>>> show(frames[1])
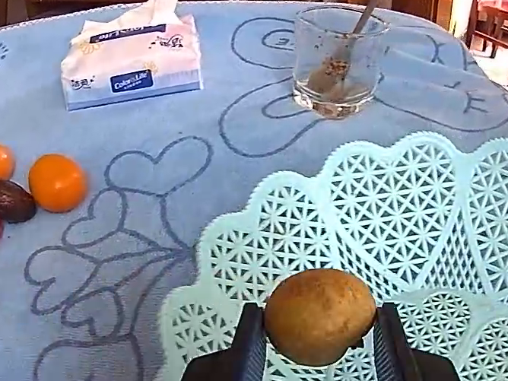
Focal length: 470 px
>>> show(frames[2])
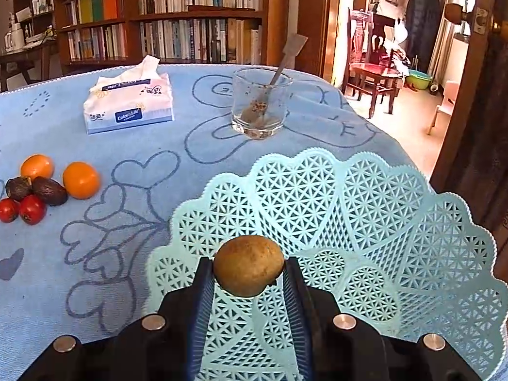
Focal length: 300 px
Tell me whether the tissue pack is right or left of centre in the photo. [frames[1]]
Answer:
left
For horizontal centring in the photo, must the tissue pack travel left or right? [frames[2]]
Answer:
right
